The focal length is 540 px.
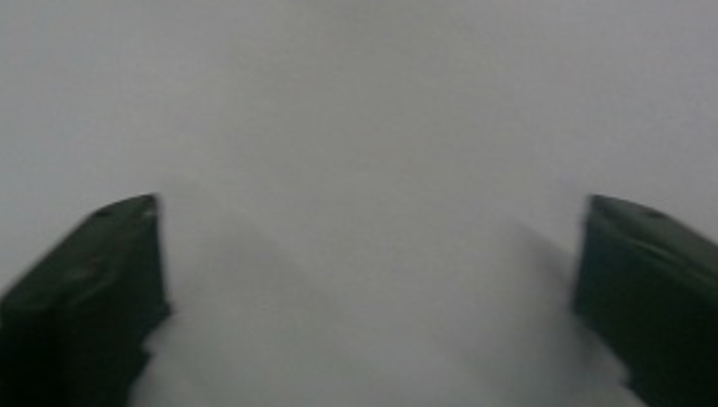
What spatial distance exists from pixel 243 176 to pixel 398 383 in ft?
0.176

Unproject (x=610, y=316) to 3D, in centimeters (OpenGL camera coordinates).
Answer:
(3.8, -1.7, -8.5)

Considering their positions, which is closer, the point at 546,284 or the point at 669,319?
the point at 669,319

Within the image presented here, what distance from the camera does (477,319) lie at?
107 millimetres

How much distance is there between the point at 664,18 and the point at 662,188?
0.162 ft

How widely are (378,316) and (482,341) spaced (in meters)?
0.020

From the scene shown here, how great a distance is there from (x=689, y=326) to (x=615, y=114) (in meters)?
0.068

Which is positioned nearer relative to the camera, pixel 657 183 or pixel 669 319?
pixel 669 319

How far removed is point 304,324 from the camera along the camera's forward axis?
105 millimetres

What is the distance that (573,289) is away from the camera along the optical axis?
101 millimetres

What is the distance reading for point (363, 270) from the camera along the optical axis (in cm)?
11.0

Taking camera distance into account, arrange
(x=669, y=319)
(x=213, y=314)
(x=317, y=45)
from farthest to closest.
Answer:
(x=317, y=45), (x=213, y=314), (x=669, y=319)

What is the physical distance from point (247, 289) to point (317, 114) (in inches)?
1.70

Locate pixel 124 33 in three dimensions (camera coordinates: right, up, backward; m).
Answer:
(-0.059, 0.043, -0.131)

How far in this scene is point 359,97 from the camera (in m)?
0.126

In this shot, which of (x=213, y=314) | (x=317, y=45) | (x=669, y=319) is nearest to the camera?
(x=669, y=319)

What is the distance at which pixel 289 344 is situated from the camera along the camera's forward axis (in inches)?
4.07

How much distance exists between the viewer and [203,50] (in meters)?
0.130

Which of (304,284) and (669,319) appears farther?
(304,284)

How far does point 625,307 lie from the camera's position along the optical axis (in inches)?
3.23

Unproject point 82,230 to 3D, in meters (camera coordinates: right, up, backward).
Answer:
(-0.039, -0.004, -0.074)

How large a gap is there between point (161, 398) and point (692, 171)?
0.393 ft

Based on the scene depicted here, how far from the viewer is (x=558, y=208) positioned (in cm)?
11.7
